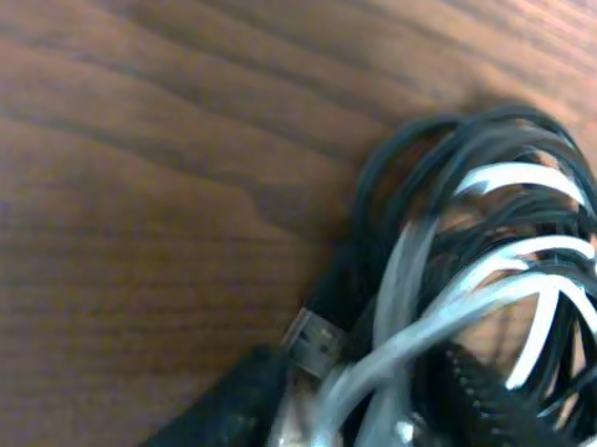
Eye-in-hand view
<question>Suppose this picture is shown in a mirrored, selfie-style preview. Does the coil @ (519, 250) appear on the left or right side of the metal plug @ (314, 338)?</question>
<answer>Left</answer>
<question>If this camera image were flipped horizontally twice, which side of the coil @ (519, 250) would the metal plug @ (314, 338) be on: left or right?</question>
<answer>Left</answer>
